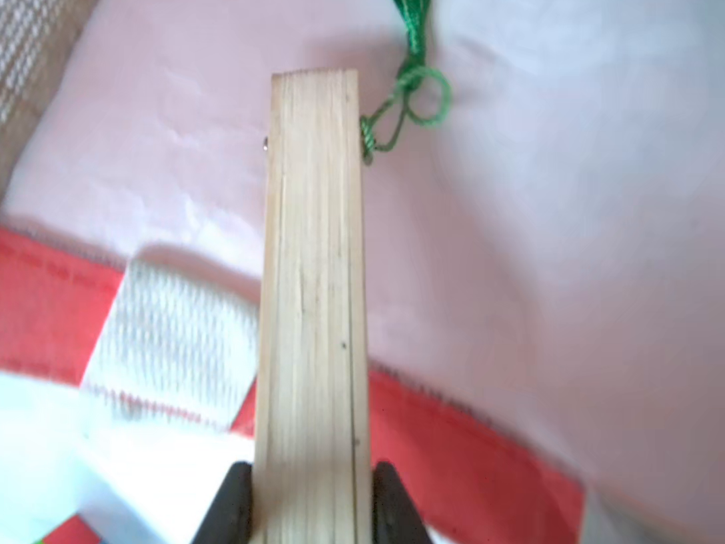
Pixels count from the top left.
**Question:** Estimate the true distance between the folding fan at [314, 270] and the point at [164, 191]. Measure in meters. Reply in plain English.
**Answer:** From the folding fan at [314, 270] to the point at [164, 191] it is 0.051 m.

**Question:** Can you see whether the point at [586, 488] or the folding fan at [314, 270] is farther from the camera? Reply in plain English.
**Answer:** Looking at the point at [586, 488] and the folding fan at [314, 270], the one further back is the point at [586, 488].

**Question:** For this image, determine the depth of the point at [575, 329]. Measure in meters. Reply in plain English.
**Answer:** Along the camera's viewing axis, the point at [575, 329] is 0.139 m out.

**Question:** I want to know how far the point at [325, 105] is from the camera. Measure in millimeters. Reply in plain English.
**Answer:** In camera coordinates, the point at [325, 105] has a depth of 103 mm.

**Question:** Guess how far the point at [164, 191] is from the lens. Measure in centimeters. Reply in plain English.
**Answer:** The estimated depth of the point at [164, 191] from the camera is 11.3 cm.

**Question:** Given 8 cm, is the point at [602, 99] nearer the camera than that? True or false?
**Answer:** False

